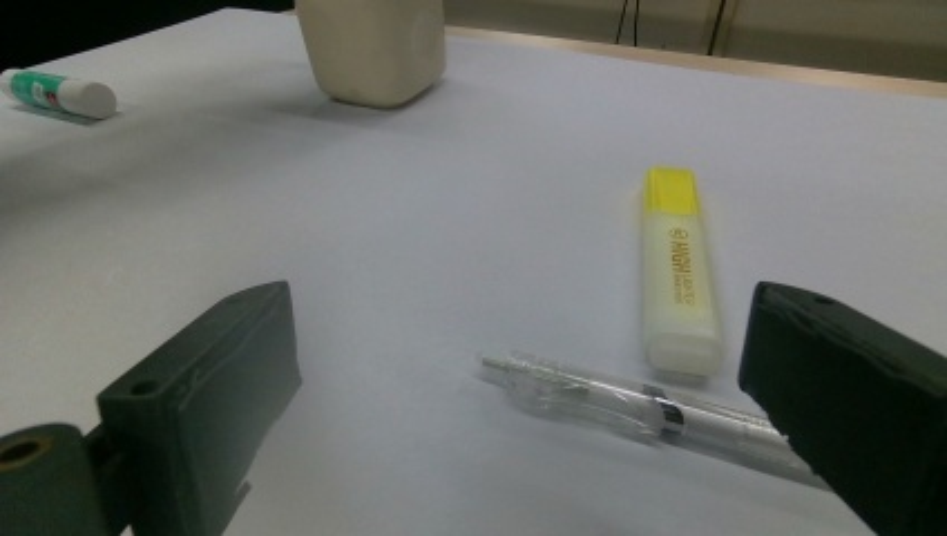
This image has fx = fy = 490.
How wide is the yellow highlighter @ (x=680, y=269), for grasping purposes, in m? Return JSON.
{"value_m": 0.025}
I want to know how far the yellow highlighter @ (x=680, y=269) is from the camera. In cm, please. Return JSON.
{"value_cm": 17.9}
